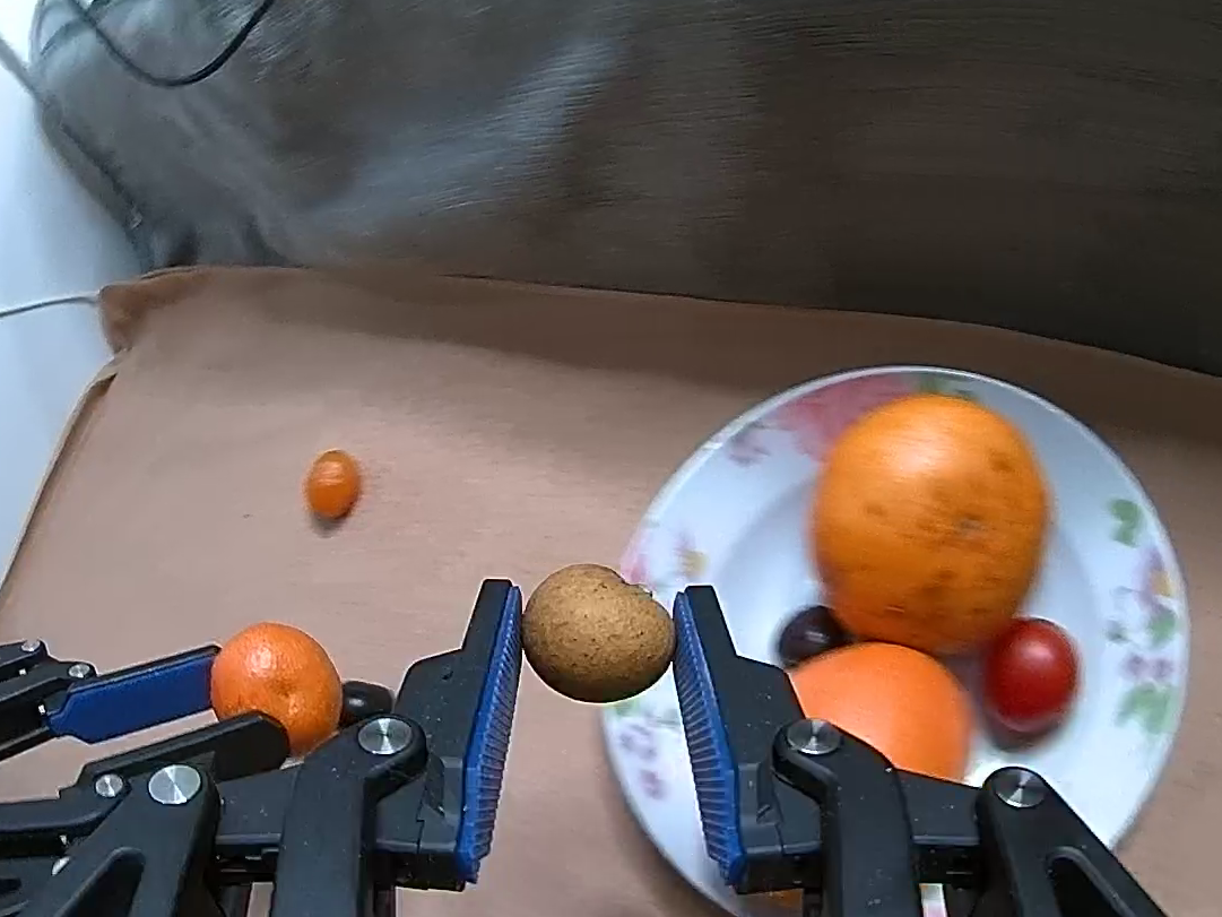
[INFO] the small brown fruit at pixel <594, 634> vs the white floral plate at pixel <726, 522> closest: The small brown fruit
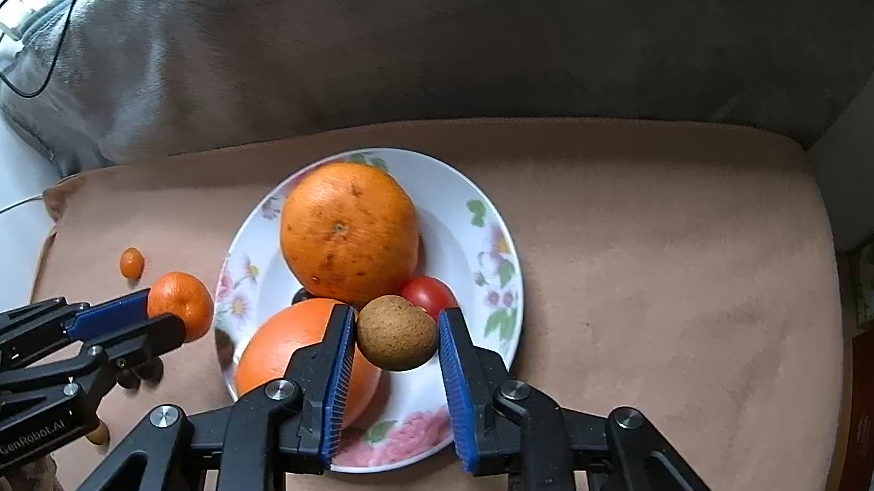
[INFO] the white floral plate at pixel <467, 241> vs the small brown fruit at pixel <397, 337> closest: The small brown fruit
